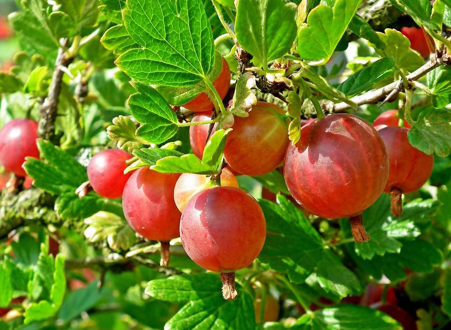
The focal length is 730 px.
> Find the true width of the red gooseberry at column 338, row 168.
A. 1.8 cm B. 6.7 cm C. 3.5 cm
A
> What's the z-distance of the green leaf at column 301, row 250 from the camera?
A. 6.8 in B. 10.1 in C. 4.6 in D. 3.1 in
A
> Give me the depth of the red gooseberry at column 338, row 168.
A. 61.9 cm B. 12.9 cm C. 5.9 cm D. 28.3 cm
B
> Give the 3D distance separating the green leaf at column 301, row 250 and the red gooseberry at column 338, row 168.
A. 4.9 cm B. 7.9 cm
A
